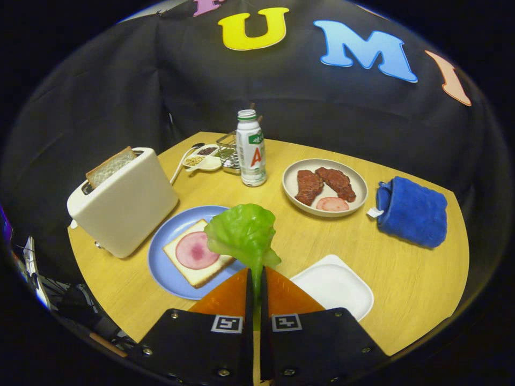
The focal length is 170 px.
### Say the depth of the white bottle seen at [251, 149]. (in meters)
About 0.348 m

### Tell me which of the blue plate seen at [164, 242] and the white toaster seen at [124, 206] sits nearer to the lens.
The white toaster

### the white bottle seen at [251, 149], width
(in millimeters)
About 59 mm

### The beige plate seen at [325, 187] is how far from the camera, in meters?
About 0.388 m

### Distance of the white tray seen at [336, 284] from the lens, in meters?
About 0.204 m

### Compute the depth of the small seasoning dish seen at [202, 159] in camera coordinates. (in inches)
About 20.6 in

